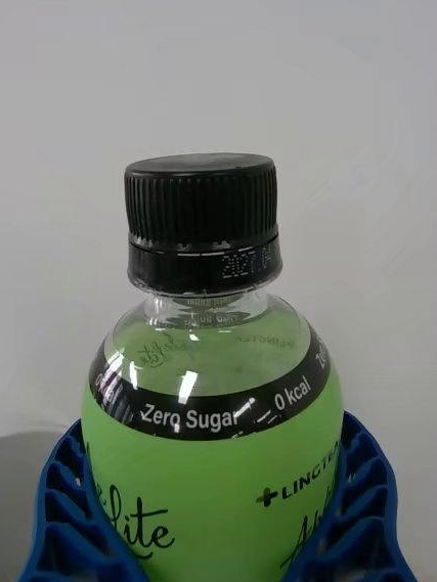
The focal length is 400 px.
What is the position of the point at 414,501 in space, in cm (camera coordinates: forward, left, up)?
(22.8, -11.0, -11.9)

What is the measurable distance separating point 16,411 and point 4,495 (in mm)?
74

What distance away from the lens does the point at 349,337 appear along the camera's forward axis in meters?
0.22

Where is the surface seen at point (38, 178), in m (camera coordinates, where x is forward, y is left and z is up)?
(0.277, 0.126, 0.079)

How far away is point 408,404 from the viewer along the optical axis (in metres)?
0.21

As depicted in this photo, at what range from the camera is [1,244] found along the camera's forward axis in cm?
31.1

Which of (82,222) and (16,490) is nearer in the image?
(82,222)

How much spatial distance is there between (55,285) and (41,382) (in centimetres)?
10.4

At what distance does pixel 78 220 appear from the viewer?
282 millimetres

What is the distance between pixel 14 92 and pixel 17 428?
313mm

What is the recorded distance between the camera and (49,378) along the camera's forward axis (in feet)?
1.16

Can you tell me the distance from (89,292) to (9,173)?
102 mm

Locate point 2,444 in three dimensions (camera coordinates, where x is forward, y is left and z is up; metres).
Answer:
(0.366, 0.198, -0.141)

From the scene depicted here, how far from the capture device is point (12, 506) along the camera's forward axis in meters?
0.37

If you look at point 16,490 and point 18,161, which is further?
point 16,490

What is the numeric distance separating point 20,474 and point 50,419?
0.06 metres

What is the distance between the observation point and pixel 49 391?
14.20 inches

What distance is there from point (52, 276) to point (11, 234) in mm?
44

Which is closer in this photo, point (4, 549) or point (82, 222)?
point (82, 222)

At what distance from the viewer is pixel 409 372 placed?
0.696ft

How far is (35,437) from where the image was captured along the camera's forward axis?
14.80 inches
